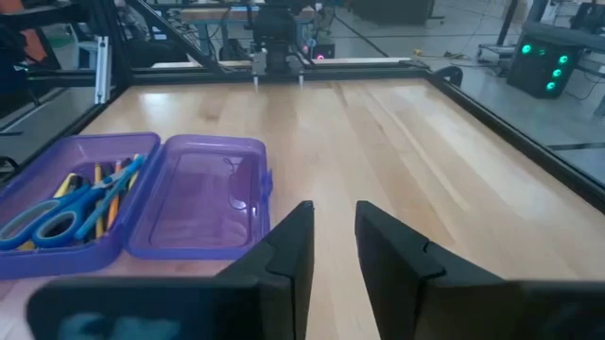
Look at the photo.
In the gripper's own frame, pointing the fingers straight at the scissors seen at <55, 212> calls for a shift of 26.2 cm to the left and 9.4 cm down.
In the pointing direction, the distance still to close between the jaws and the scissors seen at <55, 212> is 18.0 cm.
